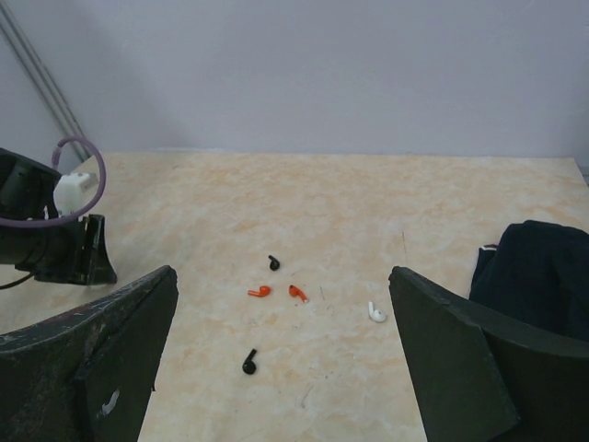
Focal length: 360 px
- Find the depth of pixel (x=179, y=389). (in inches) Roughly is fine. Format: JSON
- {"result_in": 16}
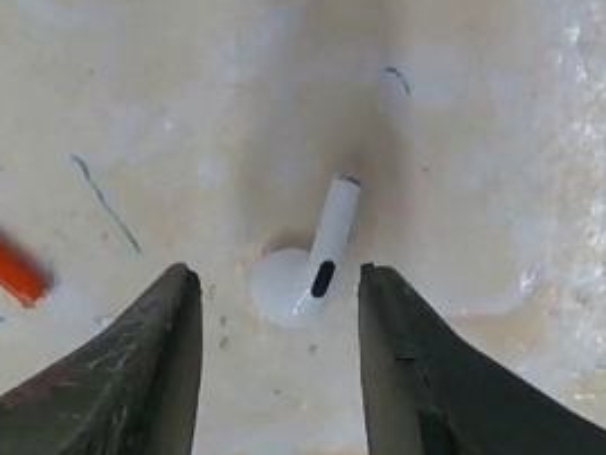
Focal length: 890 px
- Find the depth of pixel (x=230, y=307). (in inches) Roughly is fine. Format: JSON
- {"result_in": 8}
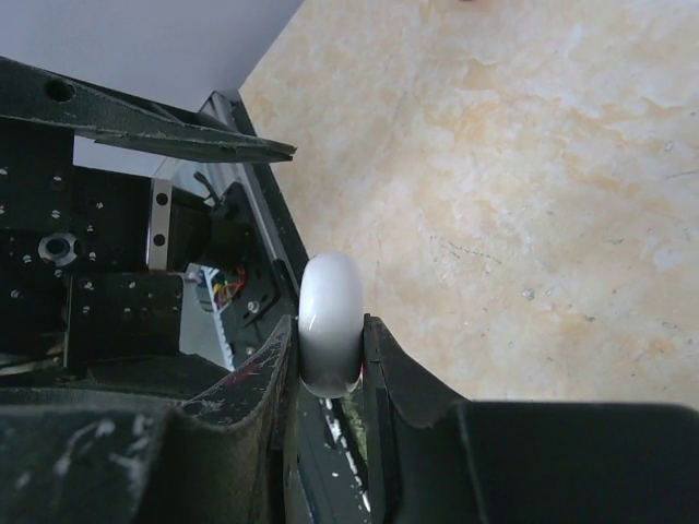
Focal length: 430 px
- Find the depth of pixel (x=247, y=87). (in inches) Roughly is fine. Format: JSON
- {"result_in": 25}
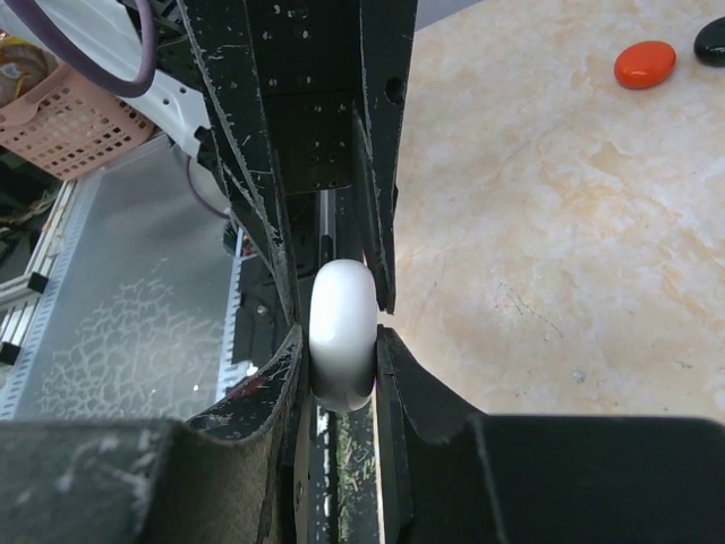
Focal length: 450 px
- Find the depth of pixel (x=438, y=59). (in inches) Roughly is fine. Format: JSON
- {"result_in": 22}
